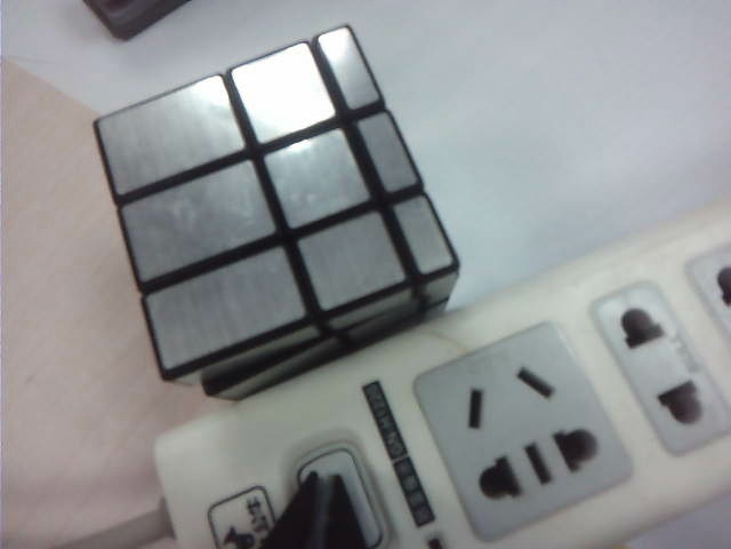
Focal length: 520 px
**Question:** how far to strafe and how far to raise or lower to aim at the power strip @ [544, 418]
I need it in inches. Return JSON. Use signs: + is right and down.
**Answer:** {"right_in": 1.7, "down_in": -0.1}

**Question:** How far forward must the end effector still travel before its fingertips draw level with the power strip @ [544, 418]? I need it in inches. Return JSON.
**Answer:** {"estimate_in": 0.6}

